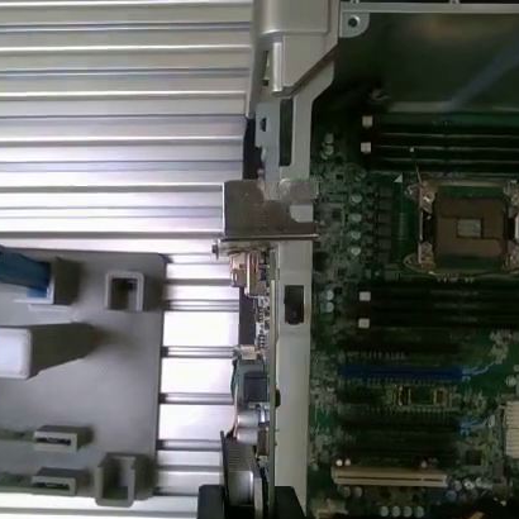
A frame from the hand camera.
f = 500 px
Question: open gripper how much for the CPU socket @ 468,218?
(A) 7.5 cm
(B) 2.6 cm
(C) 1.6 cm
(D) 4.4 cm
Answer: A

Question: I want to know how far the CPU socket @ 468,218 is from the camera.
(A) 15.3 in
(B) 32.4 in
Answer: A

